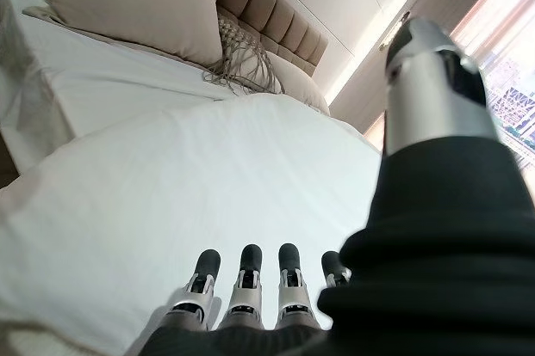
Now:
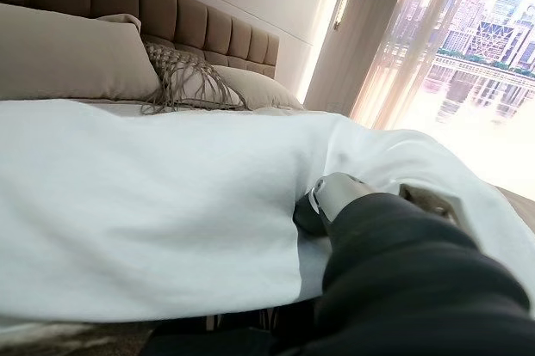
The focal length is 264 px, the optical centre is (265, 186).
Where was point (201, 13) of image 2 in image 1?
[270, 0]
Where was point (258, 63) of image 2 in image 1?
[302, 58]
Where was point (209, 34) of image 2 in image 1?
[271, 21]
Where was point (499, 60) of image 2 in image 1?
[514, 127]
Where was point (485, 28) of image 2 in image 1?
[512, 94]
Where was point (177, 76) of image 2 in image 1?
[238, 55]
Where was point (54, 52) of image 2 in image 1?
[152, 6]
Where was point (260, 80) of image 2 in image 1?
[301, 76]
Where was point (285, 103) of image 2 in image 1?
[316, 105]
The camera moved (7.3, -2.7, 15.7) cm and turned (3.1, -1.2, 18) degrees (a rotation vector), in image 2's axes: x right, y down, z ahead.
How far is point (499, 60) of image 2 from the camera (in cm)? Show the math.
Same point in image 1: (514, 127)
Lens distortion: small
Corrected for the turn = (514, 127) rotated by (-3.1, 1.2, -18) degrees = (491, 66)
Parallax in x = 491 − 499 = -8 px, too small to triangulate
Depth ≈ 188.6 cm
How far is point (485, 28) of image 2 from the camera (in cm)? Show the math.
Same point in image 1: (512, 94)
Lens distortion: small
Corrected for the turn = (512, 94) rotated by (-3.1, 1.2, -18) degrees = (478, 36)
Parallax in y = 36 − 28 = 8 px, too small to triangulate
Depth ≈ 188.4 cm
